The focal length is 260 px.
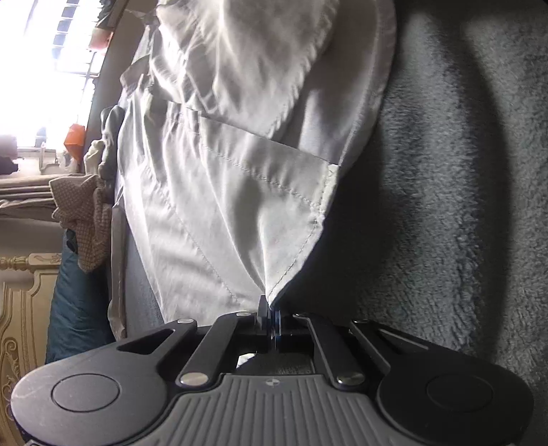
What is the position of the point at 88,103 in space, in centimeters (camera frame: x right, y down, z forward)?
(-163.7, -108.7, 178.5)

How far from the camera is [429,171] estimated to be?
9.1 cm

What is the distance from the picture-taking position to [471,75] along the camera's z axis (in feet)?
0.234

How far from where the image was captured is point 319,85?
0.402 feet

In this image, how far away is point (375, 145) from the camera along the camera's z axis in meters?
0.109

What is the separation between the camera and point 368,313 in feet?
0.367

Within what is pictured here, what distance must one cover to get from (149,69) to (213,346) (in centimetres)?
56.7

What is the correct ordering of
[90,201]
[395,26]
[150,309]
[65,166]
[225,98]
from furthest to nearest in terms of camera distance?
[65,166] → [90,201] → [150,309] → [225,98] → [395,26]

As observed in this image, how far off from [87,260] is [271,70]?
2.792 feet

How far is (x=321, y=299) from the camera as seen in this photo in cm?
12.8

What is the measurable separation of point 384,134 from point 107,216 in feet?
2.481

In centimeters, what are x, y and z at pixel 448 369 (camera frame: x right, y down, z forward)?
(4.6, 3.8, 5.1)

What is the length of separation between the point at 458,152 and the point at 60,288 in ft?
4.099

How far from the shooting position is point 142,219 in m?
0.342

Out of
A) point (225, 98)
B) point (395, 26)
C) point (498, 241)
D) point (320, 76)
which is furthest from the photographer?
point (225, 98)

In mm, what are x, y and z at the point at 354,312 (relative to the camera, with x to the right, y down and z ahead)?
(38, 42, 117)

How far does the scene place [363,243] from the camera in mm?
115

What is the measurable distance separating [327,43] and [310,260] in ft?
0.367

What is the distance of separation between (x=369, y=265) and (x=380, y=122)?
0.063m

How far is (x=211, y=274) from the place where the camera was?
0.669 ft

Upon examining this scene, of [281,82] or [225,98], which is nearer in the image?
[281,82]

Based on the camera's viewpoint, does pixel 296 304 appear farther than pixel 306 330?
Yes

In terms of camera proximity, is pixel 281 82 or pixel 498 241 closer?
pixel 498 241
